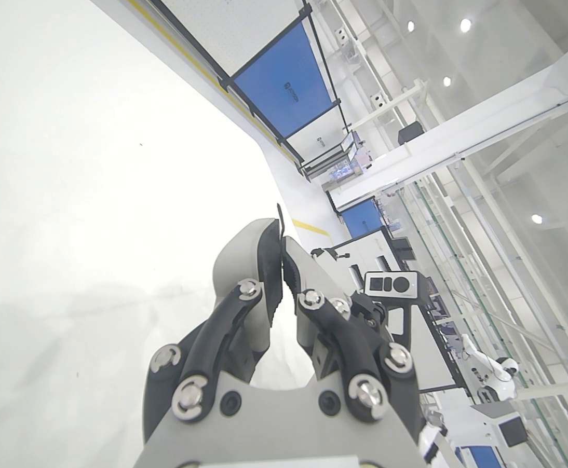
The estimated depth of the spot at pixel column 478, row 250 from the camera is 168.3 in.
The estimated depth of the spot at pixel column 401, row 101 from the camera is 156.3 in.
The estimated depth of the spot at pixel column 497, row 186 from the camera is 149.1 in.
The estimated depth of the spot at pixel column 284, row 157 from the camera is 146.3 in.
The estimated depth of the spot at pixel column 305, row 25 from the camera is 85.5 in.
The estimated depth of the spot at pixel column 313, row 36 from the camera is 93.8 in.
